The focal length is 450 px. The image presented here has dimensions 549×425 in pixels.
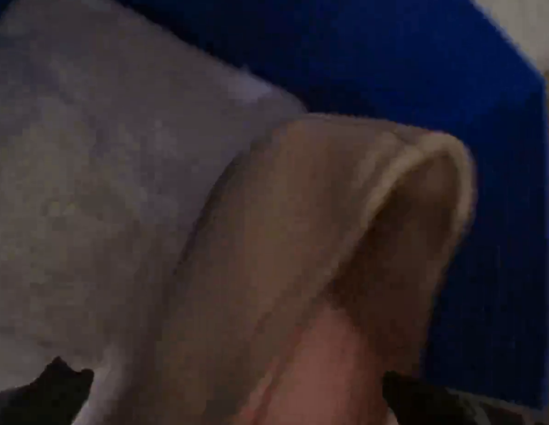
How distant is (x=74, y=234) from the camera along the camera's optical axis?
0.459 ft

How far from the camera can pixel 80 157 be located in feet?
0.485

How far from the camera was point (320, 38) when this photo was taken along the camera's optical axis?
161 mm

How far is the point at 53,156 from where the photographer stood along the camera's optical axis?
144mm

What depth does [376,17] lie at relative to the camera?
14.8 centimetres

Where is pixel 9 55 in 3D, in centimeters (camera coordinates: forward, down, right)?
(14.4, -5.5, -8.9)

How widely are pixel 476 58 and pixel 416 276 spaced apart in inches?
3.07

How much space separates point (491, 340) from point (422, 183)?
46 mm

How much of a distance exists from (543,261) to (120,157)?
0.135 meters

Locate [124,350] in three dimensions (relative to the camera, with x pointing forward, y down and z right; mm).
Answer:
(139, 45, -49)

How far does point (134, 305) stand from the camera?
0.144m

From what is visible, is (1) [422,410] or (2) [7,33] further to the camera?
(2) [7,33]

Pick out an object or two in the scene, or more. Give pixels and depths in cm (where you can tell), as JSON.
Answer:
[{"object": "box", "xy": [228, 3], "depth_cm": 15.6}, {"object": "flat", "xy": [292, 384]}]

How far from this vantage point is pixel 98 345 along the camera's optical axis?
13.5 cm

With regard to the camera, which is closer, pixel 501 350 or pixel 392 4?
pixel 501 350

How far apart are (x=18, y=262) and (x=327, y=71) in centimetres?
12.9

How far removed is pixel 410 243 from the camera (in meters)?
0.128

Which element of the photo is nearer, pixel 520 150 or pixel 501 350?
pixel 501 350
